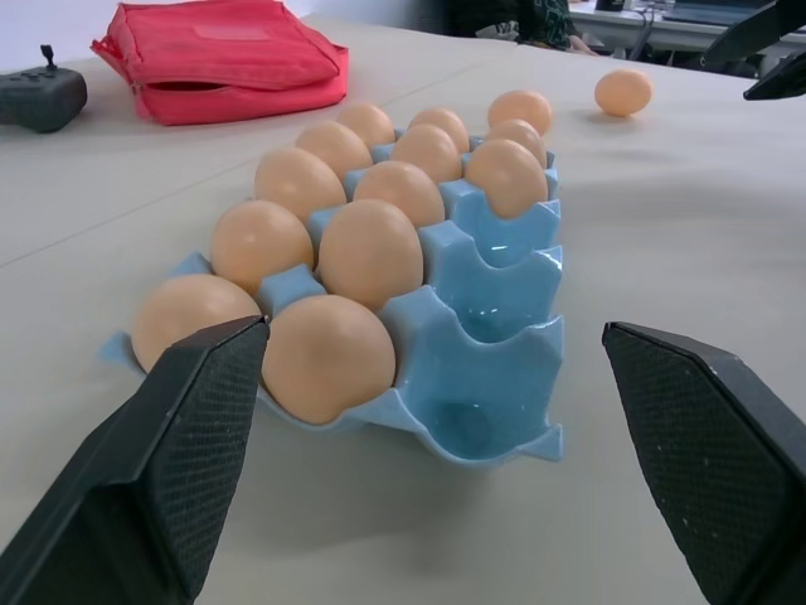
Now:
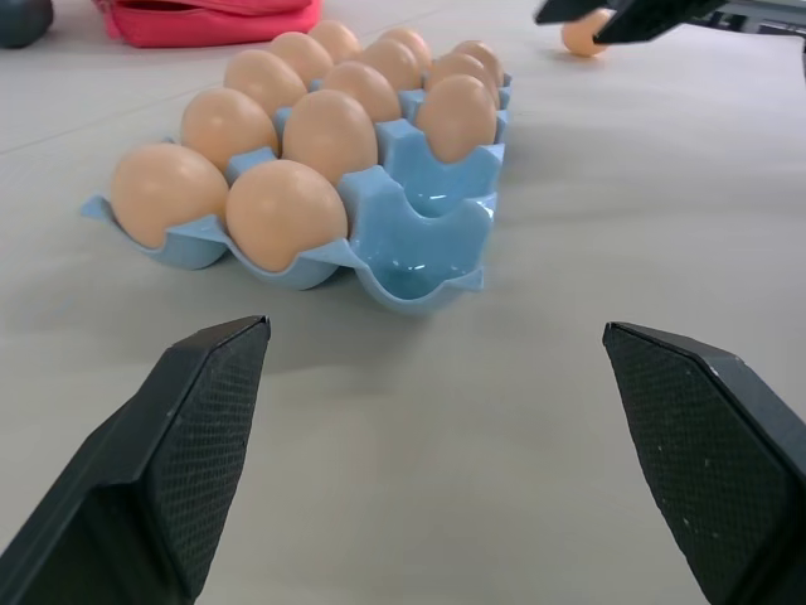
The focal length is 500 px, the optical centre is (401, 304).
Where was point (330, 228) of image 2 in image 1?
[379, 377]
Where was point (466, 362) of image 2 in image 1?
[541, 530]
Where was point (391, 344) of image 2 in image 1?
[450, 505]
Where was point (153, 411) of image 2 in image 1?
on the gripper
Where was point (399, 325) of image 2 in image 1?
[458, 477]
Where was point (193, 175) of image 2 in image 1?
[221, 310]
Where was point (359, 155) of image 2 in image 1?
[404, 274]
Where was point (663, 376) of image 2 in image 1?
on the gripper
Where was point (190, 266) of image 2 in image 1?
hidden
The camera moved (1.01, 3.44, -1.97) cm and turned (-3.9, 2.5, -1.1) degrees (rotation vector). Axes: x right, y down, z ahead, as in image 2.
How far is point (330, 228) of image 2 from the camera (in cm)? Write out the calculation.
Match in image 1: (379, 377)
Lens distortion: small
With the camera's turn undone = (379, 377) rotated by (3.9, -2.5, 1.1) degrees = (356, 342)
Parallax in y = 342 - 228 = 114 px
Pixels from centre = 342 - 304 = 38 px
Depth = (focal length × move down - pixels from centre × move ahead) / parallax = (500 × 3.44 - 38 × (-1.97)) / 114 = (1720 - (-74.86)) / 114 = 1794.86 / 114 = 15.7 cm
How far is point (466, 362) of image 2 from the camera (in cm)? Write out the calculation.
Match in image 1: (541, 530)
Lens distortion: small
With the camera's turn undone = (541, 530) rotated by (3.9, -2.5, 1.1) degrees = (510, 490)
Parallax in y = 490 - 362 = 128 px
Pixels from centre = 490 - 304 = 186 px
Depth = (focal length × move down - pixels from centre × move ahead) / parallax = (500 × 3.44 - 186 × (-1.97)) / 128 = (1720 - (-366.42)) / 128 = 2086.42 / 128 = 16.3 cm
